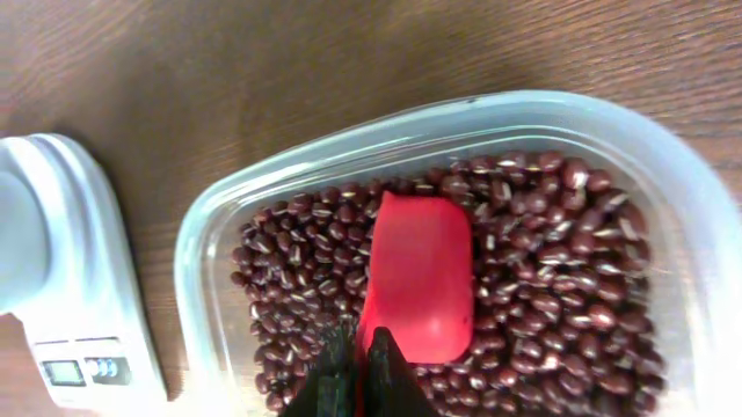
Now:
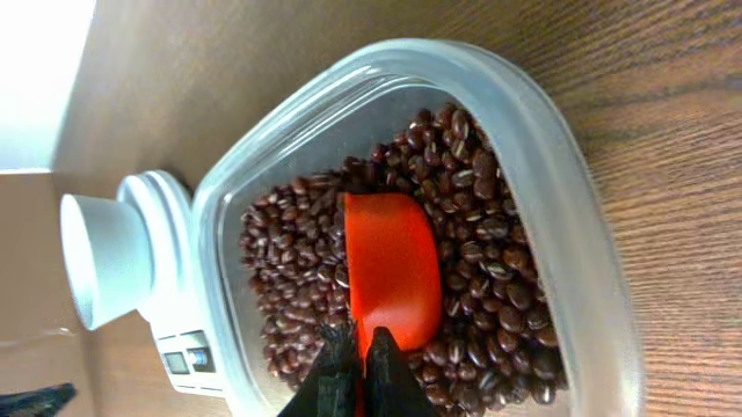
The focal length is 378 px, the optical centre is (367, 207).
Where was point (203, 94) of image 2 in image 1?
[140, 51]
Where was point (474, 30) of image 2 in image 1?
[527, 63]
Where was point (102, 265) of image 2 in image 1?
out of view
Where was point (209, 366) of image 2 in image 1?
[118, 378]
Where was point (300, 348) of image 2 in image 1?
hidden
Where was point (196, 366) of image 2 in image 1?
[98, 378]
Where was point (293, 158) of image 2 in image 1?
[351, 174]
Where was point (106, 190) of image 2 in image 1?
out of view
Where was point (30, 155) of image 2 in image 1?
out of view
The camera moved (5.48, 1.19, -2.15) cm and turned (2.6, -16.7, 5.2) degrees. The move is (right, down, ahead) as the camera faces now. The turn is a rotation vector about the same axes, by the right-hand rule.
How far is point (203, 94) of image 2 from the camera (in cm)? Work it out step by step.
In image 1: (140, 51)
Lens distortion: small
Without the rotation = (140, 51) rotated by (-2.6, 16.7, -5.2) degrees = (263, 101)
Parallax in x = 263 - 203 = 60 px
Pixels from centre = 263 - 367 = -104 px
Depth = (focal length * move right - pixels from centre * move ahead) / parallax = (378 * 5.48 - (-104) * (-2.15)) / 60 = (2071.44 - 223.6) / 60 = 1847.84 / 60 = 30.8 cm
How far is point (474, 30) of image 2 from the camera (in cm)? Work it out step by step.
In image 1: (527, 63)
Lens distortion: small
Without the rotation = (527, 63) rotated by (-2.6, 16.7, -5.2) degrees = (658, 36)
Parallax in x = 658 - 474 = 184 px
Pixels from centre = 658 - 367 = 291 px
Depth = (focal length * move right - pixels from centre * move ahead) / parallax = (378 * 5.48 - 291 * (-2.15)) / 184 = (2071.44 - (-625.65)) / 184 = 2697.09 / 184 = 14.7 cm
